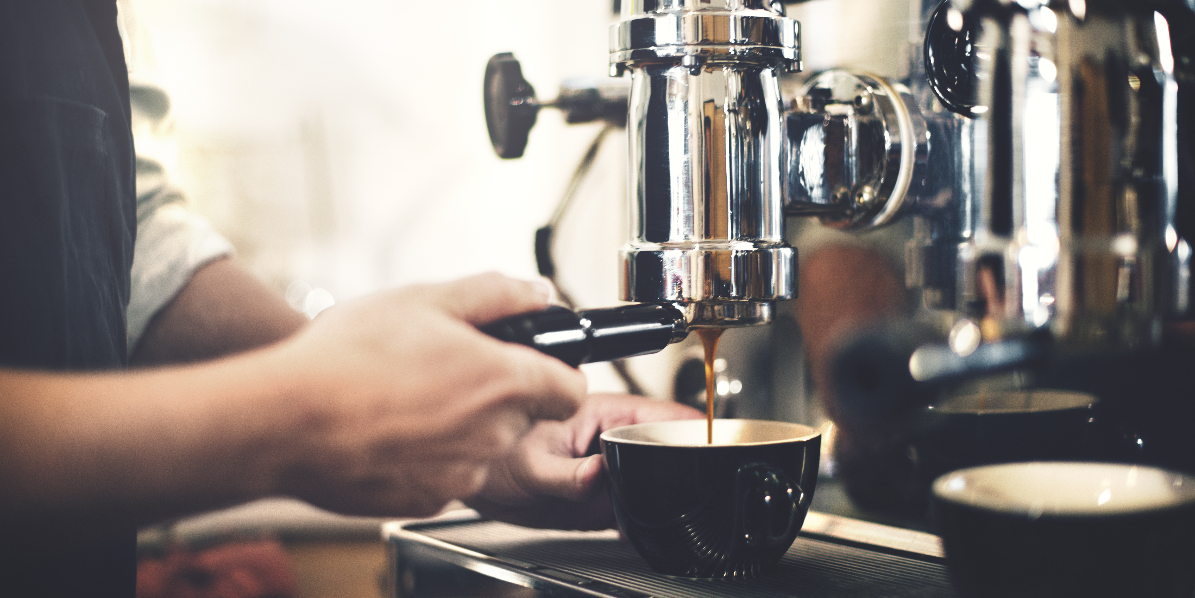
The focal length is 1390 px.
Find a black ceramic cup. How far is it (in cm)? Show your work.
Position in the image: (711, 492)
Endpoints: (611, 494), (812, 489)
Size in pixels = √((812 - 611)² + (494 - 489)²) = 201 px
Actual size ≈ 8.4 cm
Distance = focal length · actual size / size in pixels = 1390 · 8.4 / 201 = 58.1 cm
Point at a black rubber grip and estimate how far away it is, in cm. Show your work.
Position in the image: (592, 330)
Endpoints: (482, 330), (682, 330)
Size in pixels = 682 - 482 = 200 px
Actual size ≈ 7.7 cm
Distance = focal length · actual size / size in pixels = 1390 · 7.7 / 200 = 53.5 cm
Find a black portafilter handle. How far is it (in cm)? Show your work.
Position in the image: (919, 368)
Endpoints: (833, 383), (1053, 342)
Size in pixels = √((1053 - 833)² + (383 - 342)²) = 224 px
Actual size ≈ 11.2 cm
Distance = focal length · actual size / size in pixels = 1390 · 11.2 / 224 = 69.5 cm
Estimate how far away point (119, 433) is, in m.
0.469
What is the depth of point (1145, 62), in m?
0.523
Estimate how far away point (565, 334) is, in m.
0.526
